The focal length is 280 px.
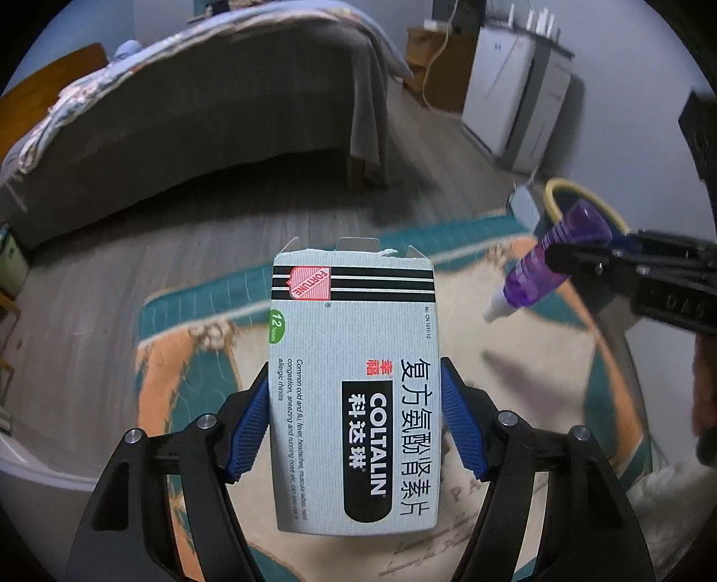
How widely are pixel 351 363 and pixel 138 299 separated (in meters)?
0.70

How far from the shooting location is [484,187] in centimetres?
92.1

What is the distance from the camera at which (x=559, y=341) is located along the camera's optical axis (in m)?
0.27

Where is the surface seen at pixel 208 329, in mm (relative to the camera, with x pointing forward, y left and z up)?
(256, 157, -34)

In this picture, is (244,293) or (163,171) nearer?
(244,293)

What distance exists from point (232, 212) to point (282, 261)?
729mm

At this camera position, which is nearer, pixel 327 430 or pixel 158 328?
pixel 327 430

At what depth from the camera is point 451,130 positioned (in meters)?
1.20

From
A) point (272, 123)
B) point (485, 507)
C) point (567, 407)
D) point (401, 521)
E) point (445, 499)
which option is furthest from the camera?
point (272, 123)

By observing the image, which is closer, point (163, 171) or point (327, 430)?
point (327, 430)

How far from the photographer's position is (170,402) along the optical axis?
21.2 cm

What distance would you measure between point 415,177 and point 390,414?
0.95 metres

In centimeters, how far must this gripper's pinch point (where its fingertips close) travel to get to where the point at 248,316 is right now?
18.0

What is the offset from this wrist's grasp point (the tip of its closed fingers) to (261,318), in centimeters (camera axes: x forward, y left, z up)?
(13.8, 9.9, 1.2)

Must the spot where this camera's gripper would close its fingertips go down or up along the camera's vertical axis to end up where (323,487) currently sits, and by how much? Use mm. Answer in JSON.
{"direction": "down", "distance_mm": 38}

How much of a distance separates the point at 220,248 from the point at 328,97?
44.6cm

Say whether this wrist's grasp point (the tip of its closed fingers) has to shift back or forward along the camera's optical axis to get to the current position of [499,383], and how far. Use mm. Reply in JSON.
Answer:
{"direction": "forward", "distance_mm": 114}

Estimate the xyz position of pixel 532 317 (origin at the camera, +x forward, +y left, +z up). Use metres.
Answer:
(0.287, -0.208, -0.025)

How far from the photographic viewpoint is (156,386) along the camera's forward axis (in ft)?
0.71

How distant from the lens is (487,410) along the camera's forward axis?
81mm

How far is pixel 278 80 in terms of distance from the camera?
0.41m

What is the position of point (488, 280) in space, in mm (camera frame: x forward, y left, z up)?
(317, -159, 19)

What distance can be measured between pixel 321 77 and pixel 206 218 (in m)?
0.52

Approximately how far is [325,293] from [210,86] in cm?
60.4

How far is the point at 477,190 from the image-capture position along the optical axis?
2.981 ft

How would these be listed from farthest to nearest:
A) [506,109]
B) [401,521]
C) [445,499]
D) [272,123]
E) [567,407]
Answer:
[506,109] → [272,123] → [567,407] → [445,499] → [401,521]

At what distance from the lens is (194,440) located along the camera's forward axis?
6.3cm
